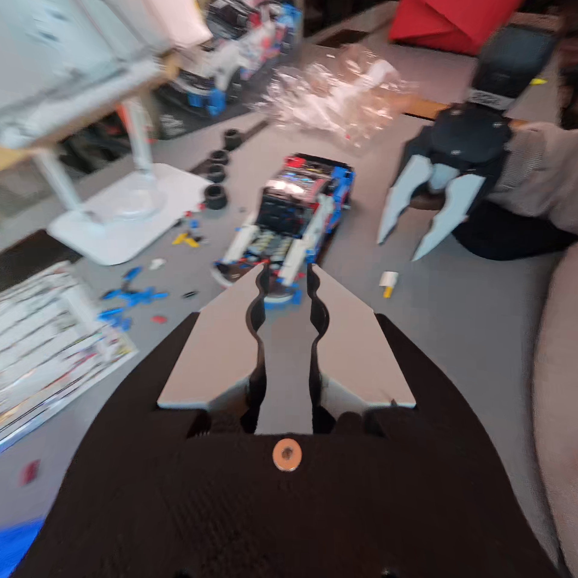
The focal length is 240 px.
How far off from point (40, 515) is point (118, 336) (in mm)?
155

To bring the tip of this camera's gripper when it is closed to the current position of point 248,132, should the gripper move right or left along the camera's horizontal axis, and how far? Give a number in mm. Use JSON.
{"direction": "left", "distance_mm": 92}

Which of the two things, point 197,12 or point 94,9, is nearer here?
point 94,9

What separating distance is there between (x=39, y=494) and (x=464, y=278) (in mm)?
498

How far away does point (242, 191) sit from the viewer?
1.416 ft

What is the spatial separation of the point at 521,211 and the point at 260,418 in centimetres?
43.4

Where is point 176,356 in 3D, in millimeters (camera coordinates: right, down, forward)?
(-35, 21, 76)

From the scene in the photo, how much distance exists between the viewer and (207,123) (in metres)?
0.56

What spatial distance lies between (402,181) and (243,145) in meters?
0.39

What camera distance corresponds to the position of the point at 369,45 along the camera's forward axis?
812 mm

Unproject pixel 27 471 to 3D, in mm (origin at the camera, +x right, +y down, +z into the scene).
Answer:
(-230, 160, 213)

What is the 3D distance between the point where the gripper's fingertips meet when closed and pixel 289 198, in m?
0.15

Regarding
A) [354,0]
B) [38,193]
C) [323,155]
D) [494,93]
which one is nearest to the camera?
[494,93]

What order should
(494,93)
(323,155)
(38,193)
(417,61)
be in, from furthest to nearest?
(38,193)
(417,61)
(323,155)
(494,93)

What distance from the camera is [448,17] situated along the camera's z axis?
26.28 inches

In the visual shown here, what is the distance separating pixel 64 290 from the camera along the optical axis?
31.6 centimetres

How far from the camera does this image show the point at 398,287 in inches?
12.52

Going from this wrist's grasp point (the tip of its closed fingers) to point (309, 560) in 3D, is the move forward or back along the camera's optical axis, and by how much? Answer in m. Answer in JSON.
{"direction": "back", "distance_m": 0.115}

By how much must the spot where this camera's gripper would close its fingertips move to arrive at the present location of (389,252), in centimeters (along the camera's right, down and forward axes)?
(14.5, -3.9, 19.9)

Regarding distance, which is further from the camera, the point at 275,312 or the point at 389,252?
the point at 389,252

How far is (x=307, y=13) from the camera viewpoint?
78.5 centimetres

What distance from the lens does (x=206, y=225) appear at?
38.4 cm

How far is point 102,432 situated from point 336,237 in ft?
1.15

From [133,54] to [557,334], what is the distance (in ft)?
1.84

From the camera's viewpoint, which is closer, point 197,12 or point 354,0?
point 197,12

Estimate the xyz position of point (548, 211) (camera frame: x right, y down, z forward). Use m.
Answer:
(0.356, -0.106, 0.333)

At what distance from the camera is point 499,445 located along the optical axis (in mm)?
222
